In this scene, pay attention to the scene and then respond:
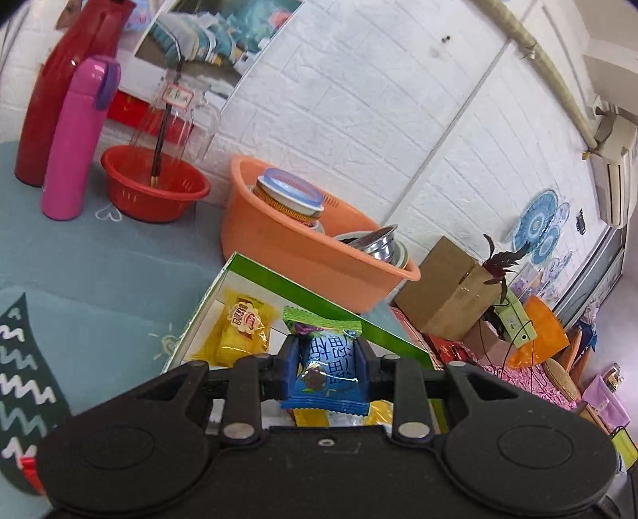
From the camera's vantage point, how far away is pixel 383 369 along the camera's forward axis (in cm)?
10.5

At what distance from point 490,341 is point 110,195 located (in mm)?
1036

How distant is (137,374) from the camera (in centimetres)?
19.3

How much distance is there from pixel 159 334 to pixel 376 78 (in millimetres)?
554

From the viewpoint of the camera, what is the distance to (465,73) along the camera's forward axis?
0.513m

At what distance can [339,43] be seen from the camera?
416 mm

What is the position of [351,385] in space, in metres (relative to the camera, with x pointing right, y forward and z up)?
(0.012, 0.133, -0.053)

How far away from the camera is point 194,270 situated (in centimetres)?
34.5

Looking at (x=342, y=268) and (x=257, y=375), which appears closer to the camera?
(x=257, y=375)

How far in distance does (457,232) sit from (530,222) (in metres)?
0.408

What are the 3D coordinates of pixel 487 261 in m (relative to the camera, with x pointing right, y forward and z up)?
(0.463, 0.767, 0.032)

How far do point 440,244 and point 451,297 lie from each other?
15.8 centimetres

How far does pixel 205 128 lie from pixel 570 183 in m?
1.318

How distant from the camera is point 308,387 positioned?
0.132 m

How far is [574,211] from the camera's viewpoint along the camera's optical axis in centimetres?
103.5

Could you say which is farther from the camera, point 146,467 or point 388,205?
point 388,205

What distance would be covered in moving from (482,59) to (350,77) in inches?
14.05

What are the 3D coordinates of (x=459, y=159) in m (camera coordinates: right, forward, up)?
(0.333, 0.658, 0.287)

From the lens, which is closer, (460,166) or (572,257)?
(460,166)

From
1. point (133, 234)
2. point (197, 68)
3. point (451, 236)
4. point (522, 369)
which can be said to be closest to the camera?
point (133, 234)

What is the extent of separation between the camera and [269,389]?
9.7 centimetres

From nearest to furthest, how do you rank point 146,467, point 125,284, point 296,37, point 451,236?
1. point 146,467
2. point 125,284
3. point 296,37
4. point 451,236

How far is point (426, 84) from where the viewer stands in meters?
0.514
